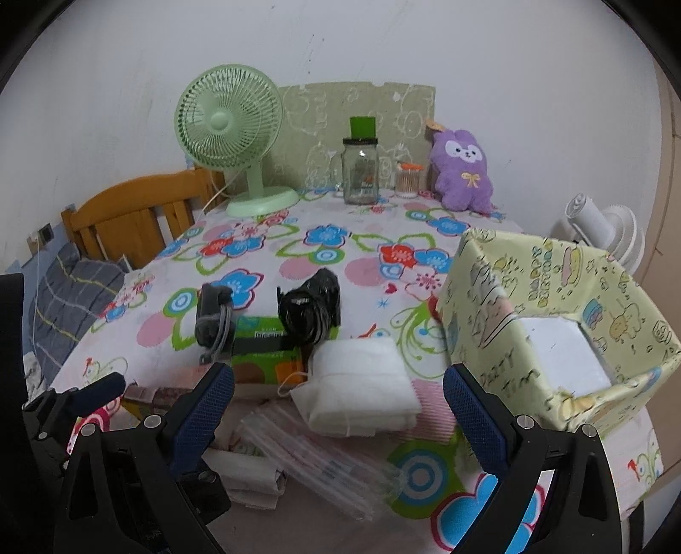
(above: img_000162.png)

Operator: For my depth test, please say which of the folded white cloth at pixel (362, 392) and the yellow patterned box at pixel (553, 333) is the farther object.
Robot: The yellow patterned box is more distant.
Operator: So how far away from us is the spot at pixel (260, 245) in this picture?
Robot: Maybe 397 mm.
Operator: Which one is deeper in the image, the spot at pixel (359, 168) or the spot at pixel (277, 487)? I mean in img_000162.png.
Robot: That would be the spot at pixel (359, 168).
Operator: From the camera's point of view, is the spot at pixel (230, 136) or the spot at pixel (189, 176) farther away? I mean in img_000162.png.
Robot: The spot at pixel (189, 176) sits farther back.
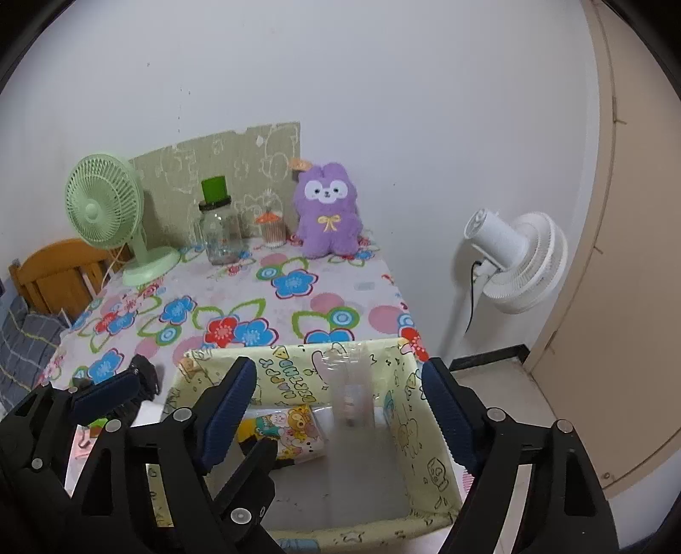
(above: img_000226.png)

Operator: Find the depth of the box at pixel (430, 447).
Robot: Close to 140 mm.
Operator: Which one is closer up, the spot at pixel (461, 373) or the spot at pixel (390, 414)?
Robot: The nearer one is the spot at pixel (390, 414).
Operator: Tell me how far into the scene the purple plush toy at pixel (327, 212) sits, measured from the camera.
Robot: The depth is 511 mm.
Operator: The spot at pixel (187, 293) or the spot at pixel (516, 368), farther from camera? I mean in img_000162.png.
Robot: The more distant is the spot at pixel (187, 293).
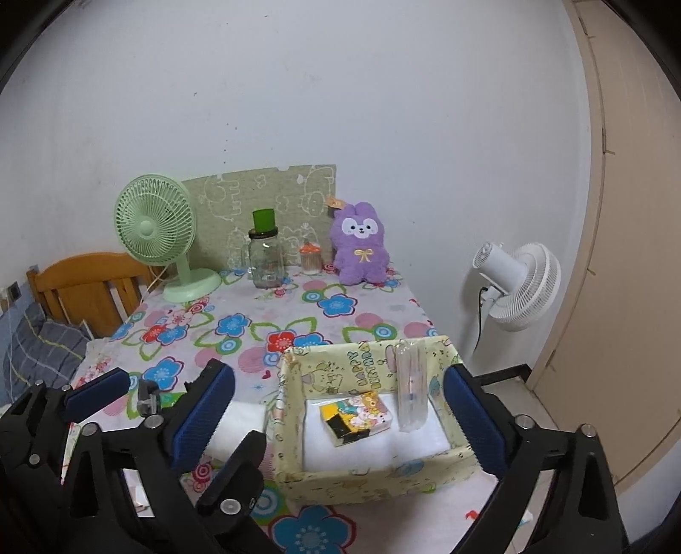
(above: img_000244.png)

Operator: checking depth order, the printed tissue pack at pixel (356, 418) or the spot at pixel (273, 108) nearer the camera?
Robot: The printed tissue pack at pixel (356, 418) is closest.
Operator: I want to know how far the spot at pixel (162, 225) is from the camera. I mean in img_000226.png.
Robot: Approximately 591 mm.
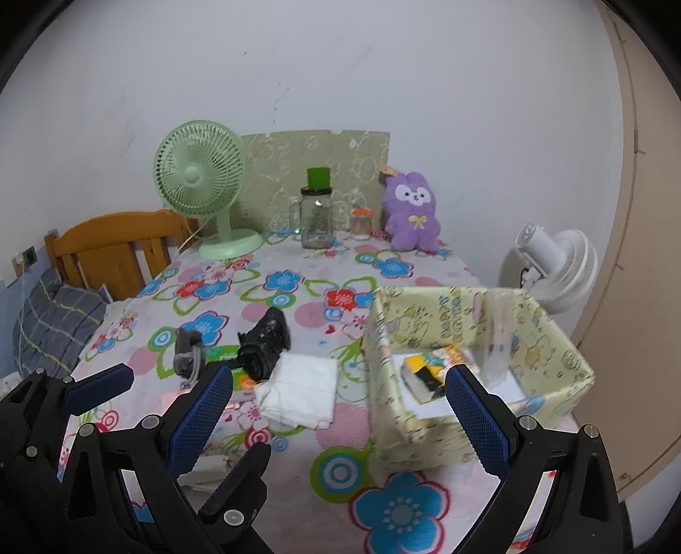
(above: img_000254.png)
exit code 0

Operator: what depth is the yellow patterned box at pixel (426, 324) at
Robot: Maybe 276 mm.
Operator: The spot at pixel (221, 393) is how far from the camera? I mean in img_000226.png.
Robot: 82 mm from the camera.
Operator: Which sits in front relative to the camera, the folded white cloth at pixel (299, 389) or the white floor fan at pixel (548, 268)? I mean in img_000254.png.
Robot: Pretty sure it's the folded white cloth.
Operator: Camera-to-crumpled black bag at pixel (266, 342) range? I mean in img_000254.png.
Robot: It's about 282 mm away.
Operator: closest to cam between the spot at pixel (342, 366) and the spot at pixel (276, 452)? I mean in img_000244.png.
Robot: The spot at pixel (276, 452) sits closer.
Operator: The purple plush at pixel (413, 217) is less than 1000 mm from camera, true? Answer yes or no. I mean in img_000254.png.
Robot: yes
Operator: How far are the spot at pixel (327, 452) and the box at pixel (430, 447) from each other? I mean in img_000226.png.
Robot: I get 110 mm.
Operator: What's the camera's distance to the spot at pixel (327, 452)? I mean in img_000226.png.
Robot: It's roughly 210 mm from the lens.
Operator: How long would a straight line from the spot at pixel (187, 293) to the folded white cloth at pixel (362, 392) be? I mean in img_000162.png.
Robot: Close to 266 mm.
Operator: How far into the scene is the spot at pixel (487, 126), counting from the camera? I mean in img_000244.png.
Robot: It's roughly 591 mm from the lens.
